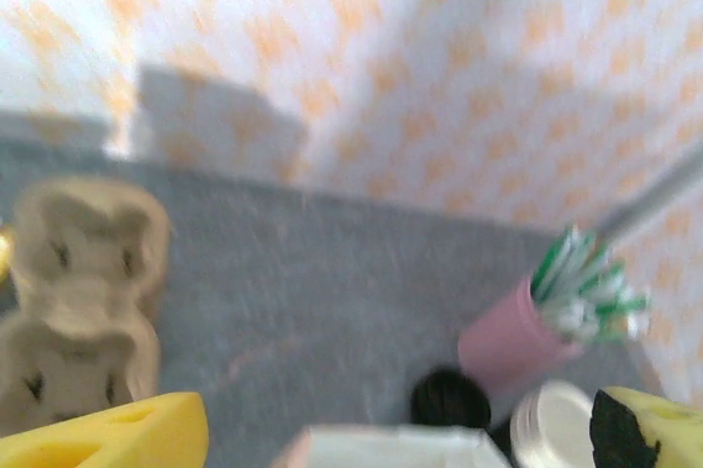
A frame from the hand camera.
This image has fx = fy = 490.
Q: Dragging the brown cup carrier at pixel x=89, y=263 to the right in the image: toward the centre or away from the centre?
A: toward the centre
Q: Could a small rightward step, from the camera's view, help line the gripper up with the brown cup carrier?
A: no
